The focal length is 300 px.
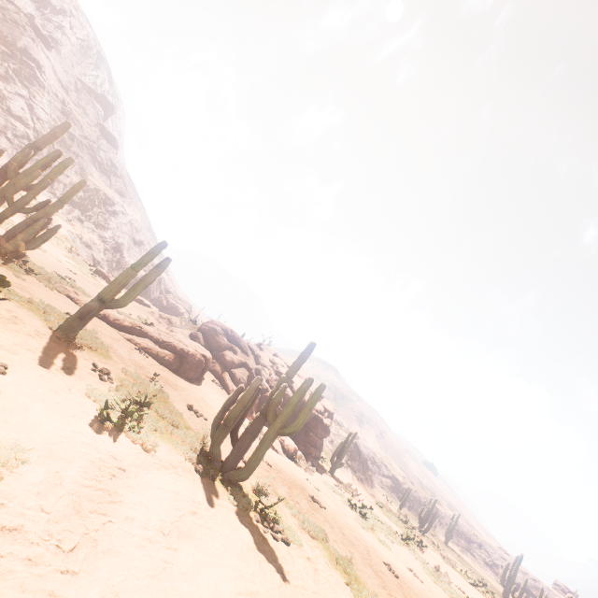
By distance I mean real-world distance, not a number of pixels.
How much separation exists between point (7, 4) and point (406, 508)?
97371mm

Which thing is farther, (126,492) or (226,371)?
(226,371)

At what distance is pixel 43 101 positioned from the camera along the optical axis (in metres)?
38.6

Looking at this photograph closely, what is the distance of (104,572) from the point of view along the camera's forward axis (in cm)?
278

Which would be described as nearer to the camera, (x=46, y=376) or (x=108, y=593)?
(x=108, y=593)

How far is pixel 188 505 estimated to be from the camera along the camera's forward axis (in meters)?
4.81

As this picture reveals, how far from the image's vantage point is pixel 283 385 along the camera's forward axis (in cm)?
762

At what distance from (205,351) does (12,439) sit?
40.8 ft

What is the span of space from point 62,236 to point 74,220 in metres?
15.5

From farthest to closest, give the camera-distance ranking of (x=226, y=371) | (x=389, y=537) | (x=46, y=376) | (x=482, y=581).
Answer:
(x=482, y=581), (x=226, y=371), (x=389, y=537), (x=46, y=376)

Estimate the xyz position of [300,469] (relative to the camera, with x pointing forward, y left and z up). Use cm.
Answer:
(1470, -7, -838)

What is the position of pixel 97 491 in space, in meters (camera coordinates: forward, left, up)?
(3.71, 2.50, -2.38)

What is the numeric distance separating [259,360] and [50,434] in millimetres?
17732

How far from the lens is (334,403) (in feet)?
227

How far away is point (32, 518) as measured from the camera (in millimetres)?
2787

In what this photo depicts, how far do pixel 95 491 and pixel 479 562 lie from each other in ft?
224

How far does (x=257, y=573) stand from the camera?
14.8 ft

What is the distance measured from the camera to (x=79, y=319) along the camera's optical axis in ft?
25.2

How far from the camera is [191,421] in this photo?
9078 mm

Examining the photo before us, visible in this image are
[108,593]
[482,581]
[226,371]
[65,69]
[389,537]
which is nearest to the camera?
[108,593]

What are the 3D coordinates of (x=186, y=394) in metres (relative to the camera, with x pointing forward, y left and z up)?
(11.66, 4.39, -3.74)

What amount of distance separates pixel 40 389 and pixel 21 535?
2.92 meters

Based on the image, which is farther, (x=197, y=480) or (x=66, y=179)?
(x=66, y=179)
